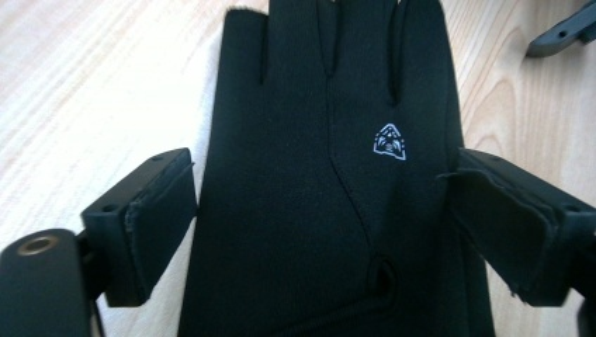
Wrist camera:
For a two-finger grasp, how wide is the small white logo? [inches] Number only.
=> 0.4
